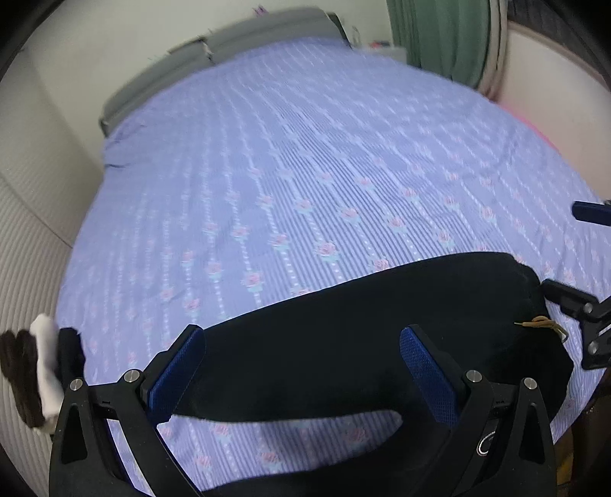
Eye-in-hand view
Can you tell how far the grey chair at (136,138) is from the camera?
I can't see the grey chair here.
